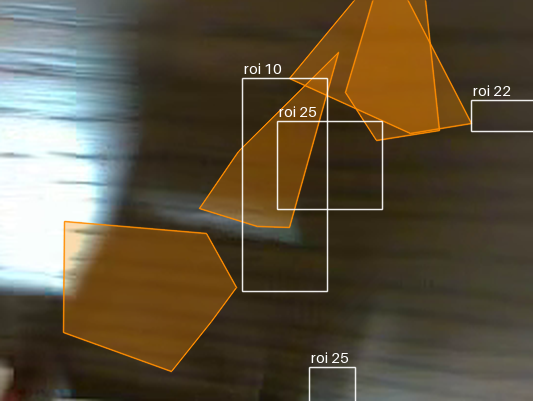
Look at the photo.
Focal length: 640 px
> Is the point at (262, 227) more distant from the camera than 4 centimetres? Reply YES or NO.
YES
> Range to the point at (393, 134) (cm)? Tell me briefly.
The point at (393, 134) sits 7.8 centimetres from the camera.
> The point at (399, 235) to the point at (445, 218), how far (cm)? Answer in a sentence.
The straight-line distance between the point at (399, 235) and the point at (445, 218) is 0.6 centimetres.
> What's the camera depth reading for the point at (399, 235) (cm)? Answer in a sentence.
In this image, the depth of the point at (399, 235) is roughly 8.4 centimetres.
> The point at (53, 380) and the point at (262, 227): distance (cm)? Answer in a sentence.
The real-world distance between the point at (53, 380) and the point at (262, 227) is approximately 4.2 centimetres.
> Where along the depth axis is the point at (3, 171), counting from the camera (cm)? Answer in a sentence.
Relative to the camera, the point at (3, 171) sits at a depth of 7.9 centimetres.
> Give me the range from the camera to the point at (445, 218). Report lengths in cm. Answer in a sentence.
The camera's distance to the point at (445, 218) comes out to 8.3 centimetres.
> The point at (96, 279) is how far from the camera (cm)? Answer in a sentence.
The camera is separated from the point at (96, 279) by 8.6 centimetres.
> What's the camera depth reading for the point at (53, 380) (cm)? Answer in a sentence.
The image puts the point at (53, 380) at a depth of 9.4 centimetres.
